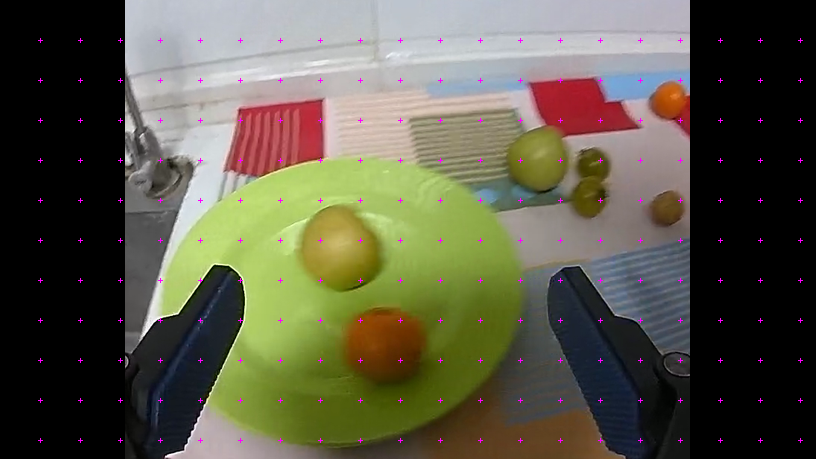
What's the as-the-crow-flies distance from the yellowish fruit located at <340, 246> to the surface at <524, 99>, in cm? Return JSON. {"answer_cm": 27.6}
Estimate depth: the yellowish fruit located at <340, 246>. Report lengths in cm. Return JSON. {"answer_cm": 25.4}
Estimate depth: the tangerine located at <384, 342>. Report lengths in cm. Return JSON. {"answer_cm": 21.9}
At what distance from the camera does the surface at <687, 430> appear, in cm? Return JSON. {"answer_cm": 6.1}
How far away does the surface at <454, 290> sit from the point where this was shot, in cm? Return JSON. {"answer_cm": 27.6}
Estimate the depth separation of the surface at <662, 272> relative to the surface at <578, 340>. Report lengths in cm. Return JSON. {"answer_cm": 18.7}
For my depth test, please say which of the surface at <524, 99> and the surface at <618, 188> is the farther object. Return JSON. {"answer": "surface at <524, 99>"}
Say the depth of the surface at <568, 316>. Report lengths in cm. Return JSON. {"answer_cm": 10.7}
